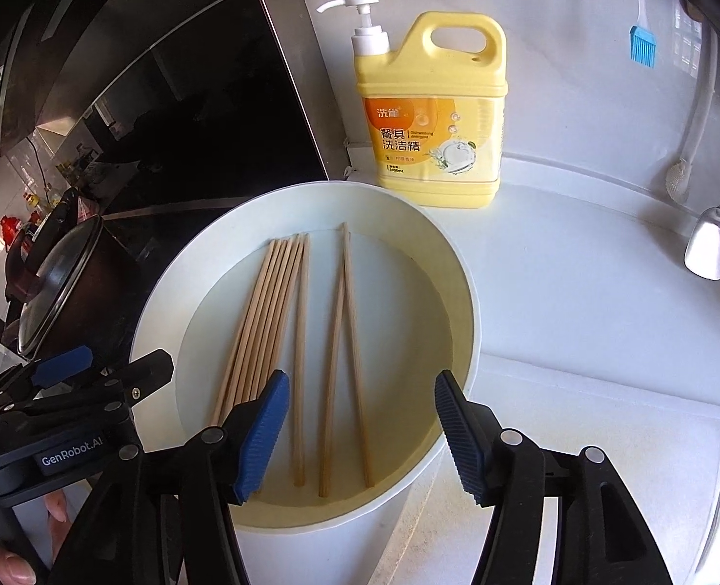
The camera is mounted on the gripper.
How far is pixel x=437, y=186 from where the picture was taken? 29.7cm
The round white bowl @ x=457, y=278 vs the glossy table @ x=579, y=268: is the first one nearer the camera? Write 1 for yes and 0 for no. 1
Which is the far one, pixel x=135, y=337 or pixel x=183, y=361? pixel x=183, y=361
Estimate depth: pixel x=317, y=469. 18.4cm
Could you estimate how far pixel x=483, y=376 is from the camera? 20.8cm
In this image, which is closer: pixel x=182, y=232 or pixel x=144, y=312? pixel x=144, y=312
